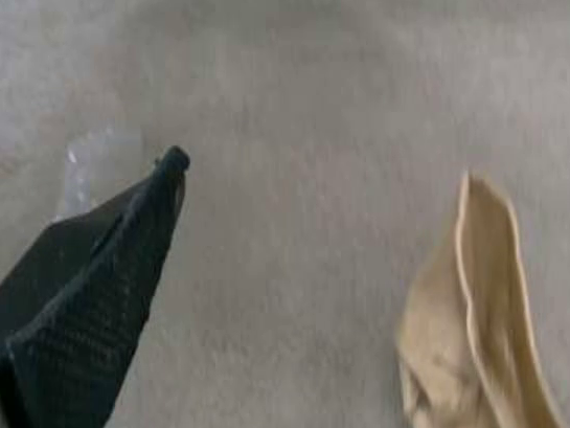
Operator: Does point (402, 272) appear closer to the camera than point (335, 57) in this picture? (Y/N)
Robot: Y
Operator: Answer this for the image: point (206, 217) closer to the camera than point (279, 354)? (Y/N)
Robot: N
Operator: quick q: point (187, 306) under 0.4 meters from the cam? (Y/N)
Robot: Y
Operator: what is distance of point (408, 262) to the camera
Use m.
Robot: Point (408, 262) sits about 0.274 meters away.
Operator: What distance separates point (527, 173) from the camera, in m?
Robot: 0.315 meters from the camera.
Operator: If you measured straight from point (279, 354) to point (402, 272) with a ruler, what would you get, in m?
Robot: 0.074 meters
